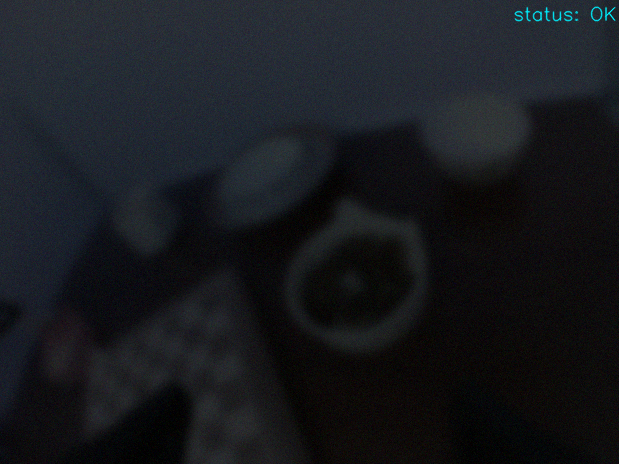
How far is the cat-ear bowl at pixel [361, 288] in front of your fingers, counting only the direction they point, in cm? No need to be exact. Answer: 18 cm
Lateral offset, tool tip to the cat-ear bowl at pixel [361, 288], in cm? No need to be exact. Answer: 4 cm right
